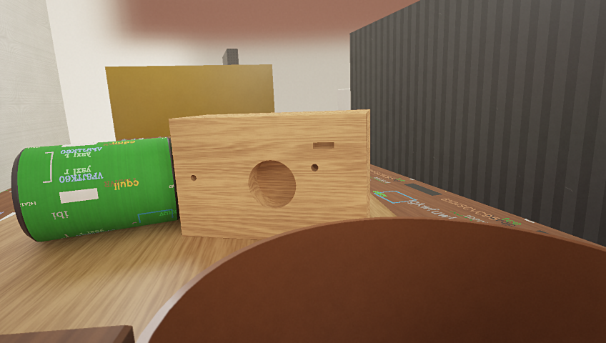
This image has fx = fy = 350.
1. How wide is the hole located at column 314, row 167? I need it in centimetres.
About 0.5 cm.
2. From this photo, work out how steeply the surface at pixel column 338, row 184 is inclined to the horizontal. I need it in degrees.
About 90°.
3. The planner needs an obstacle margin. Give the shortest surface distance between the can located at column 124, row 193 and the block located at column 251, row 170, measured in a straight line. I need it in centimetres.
About 0.6 cm.
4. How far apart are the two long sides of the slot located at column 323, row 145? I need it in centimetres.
About 0.4 cm.
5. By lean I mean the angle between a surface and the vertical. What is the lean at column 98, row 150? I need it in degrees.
About 62°.
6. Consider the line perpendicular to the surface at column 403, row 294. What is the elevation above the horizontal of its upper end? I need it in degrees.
About 6°.
